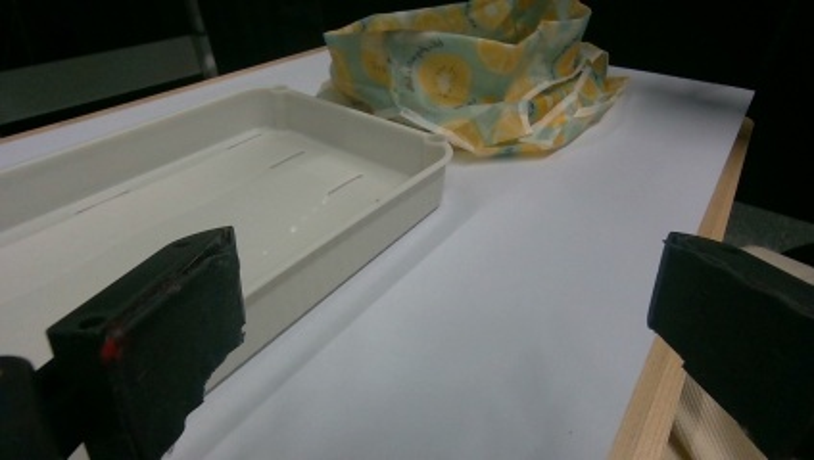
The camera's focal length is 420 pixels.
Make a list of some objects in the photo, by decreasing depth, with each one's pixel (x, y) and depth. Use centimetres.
- yellow patterned fabric bag: [492, 77], 33.5 cm
- white plastic tray: [310, 188], 30.1 cm

